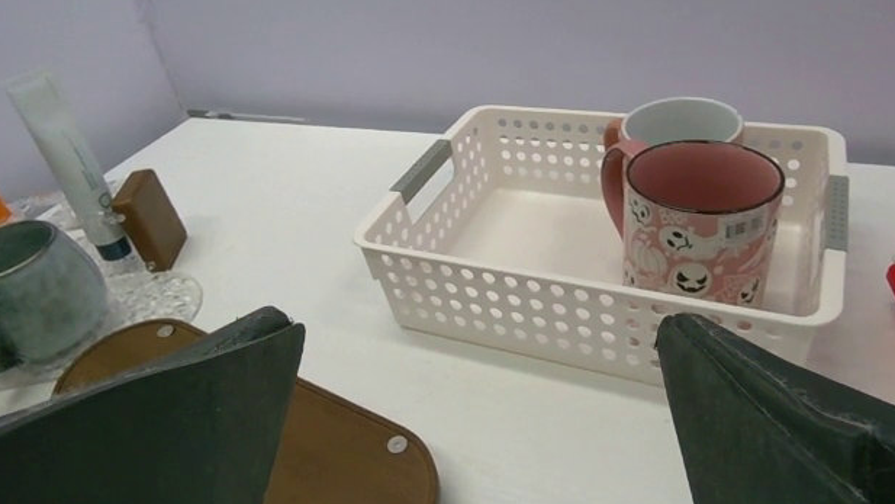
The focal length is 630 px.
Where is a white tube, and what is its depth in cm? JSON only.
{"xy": [34, 93], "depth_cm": 48.7}
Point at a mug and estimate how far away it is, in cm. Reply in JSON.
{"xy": [21, 279], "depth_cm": 44.0}
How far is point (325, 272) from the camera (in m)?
0.534
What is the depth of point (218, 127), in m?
0.822
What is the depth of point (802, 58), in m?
0.538
